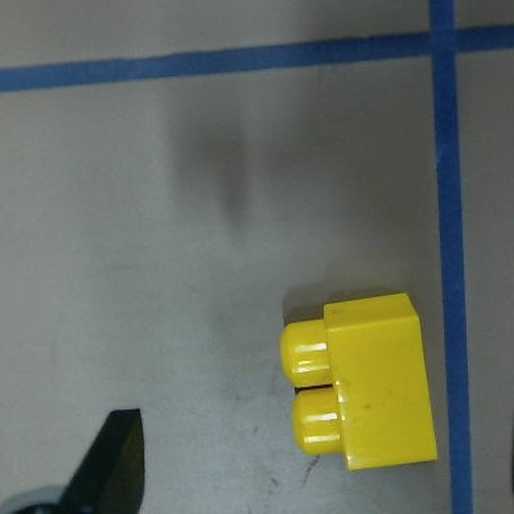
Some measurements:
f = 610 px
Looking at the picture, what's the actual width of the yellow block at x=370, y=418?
Best guess: 5.5 cm.

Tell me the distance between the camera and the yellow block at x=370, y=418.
That's 24.6 cm.

